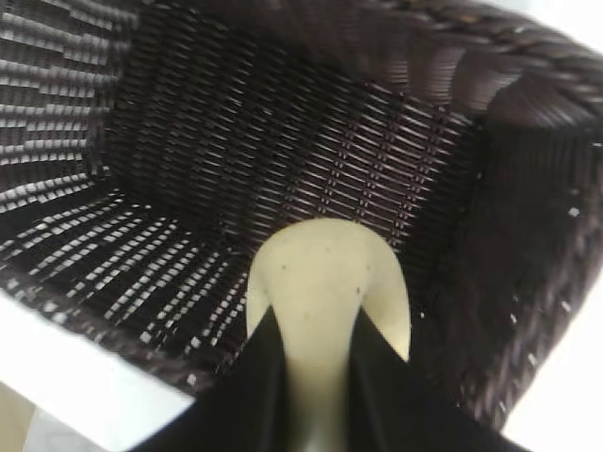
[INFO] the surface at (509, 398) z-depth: 0.19 meters
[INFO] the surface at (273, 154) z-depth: 0.29 meters
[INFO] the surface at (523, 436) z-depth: 0.27 meters
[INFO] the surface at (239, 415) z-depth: 0.07 meters
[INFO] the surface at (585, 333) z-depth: 0.26 meters
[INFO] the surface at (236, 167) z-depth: 0.30 meters
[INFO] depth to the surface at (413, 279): 0.29 meters
